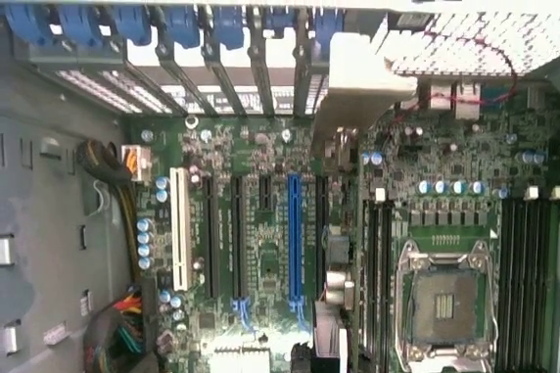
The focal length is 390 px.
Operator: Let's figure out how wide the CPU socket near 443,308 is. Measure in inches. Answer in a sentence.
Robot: The width of the CPU socket near 443,308 is 3 in.
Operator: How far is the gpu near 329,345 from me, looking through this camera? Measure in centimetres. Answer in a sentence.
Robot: The distance from the camera to the gpu near 329,345 is 13 cm.
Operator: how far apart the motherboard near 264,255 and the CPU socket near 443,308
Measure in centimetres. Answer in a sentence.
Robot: The distance of the motherboard near 264,255 from the CPU socket near 443,308 is about 14 cm.
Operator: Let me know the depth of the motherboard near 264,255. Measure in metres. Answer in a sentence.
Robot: The motherboard near 264,255 sits 0.29 m from the camera.
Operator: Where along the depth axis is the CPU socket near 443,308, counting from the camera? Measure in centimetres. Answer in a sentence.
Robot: Looking through the camera, the CPU socket near 443,308 is about 30 cm away.
